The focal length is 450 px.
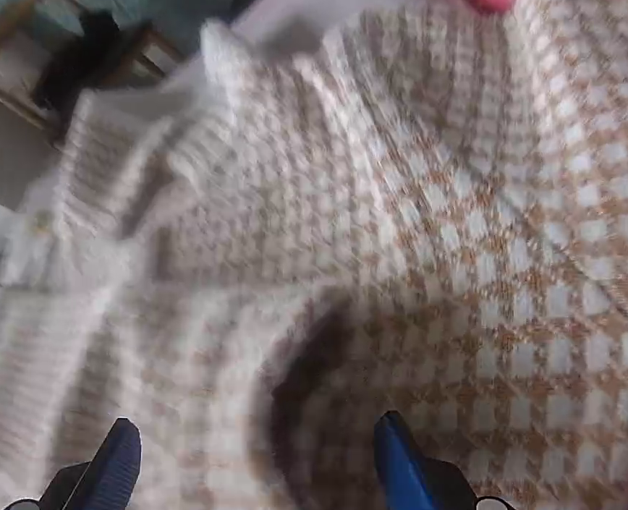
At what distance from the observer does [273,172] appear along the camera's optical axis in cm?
23.5

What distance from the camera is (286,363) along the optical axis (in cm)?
14.3

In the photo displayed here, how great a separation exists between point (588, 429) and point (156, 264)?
23.7 centimetres

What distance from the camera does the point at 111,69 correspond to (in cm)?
94.5

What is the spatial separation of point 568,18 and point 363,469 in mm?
174

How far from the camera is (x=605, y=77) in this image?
113 mm

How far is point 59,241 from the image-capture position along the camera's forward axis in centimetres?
35.4

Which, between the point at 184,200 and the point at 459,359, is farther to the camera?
the point at 184,200

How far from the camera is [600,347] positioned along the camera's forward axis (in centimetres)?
9.1

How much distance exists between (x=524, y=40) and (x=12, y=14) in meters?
1.427

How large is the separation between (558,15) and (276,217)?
0.159 meters

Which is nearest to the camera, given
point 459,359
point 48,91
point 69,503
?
point 69,503

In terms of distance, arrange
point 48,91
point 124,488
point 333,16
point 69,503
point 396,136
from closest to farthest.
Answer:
1. point 69,503
2. point 124,488
3. point 396,136
4. point 333,16
5. point 48,91

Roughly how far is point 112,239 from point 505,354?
0.277 meters

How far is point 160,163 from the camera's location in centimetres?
31.6

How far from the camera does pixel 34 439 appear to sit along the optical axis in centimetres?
24.9

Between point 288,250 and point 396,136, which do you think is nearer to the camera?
point 396,136

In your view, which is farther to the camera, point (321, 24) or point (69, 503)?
point (321, 24)

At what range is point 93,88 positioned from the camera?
946mm

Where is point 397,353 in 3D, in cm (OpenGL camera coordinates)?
(2.7, -3.0, -13.6)

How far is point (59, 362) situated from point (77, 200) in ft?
0.503

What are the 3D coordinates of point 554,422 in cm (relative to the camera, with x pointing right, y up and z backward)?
(6.1, -3.9, -9.4)

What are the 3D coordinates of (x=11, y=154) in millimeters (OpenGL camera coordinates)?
(-1101, 417, -1363)
